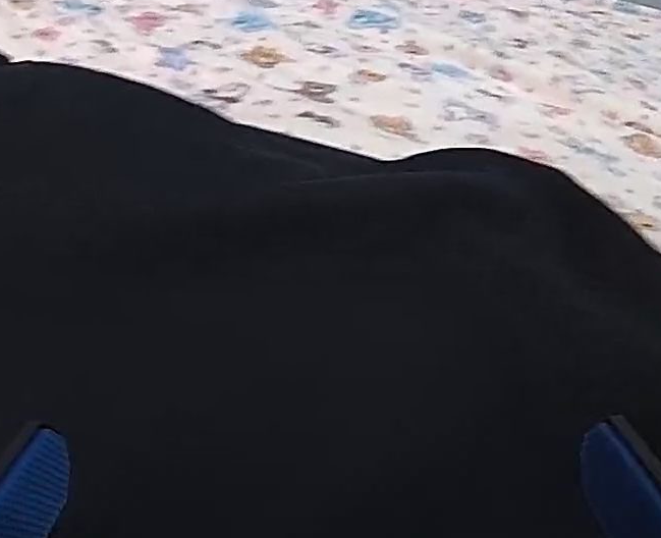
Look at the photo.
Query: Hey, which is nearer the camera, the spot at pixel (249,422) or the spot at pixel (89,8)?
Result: the spot at pixel (249,422)
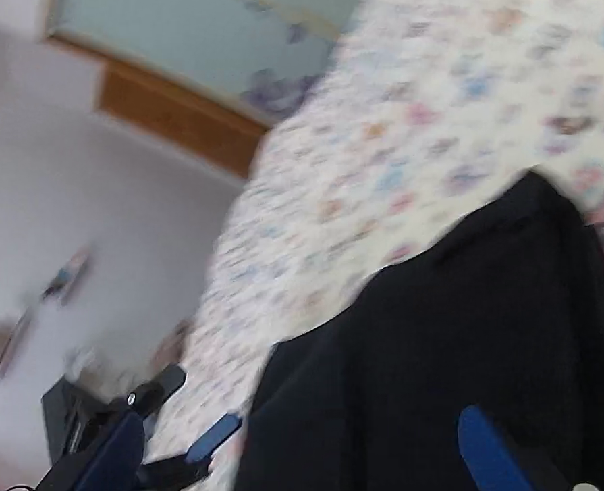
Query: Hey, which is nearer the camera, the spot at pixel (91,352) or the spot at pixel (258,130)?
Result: the spot at pixel (91,352)
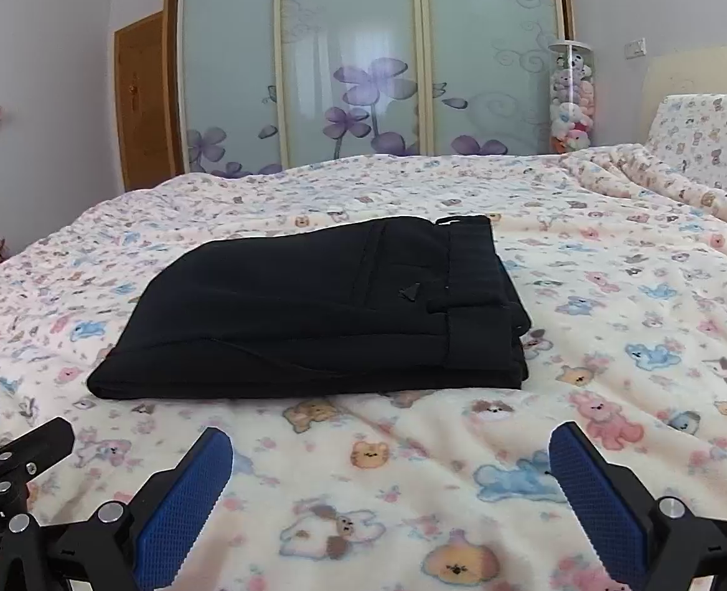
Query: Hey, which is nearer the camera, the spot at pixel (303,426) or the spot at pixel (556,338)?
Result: the spot at pixel (303,426)
